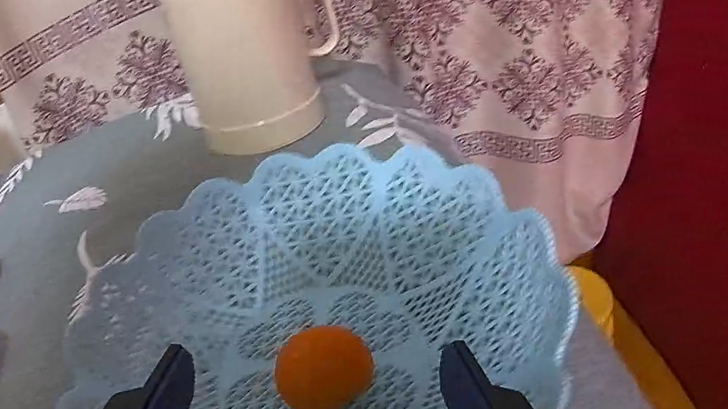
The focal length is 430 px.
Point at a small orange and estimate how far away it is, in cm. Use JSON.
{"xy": [322, 367], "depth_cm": 16.0}
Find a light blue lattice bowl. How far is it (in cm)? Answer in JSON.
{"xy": [408, 250], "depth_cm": 22.5}
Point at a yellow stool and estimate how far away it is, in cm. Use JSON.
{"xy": [594, 294], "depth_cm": 84.6}
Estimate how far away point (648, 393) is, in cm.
72.1
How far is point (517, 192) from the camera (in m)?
0.792
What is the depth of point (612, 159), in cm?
76.8
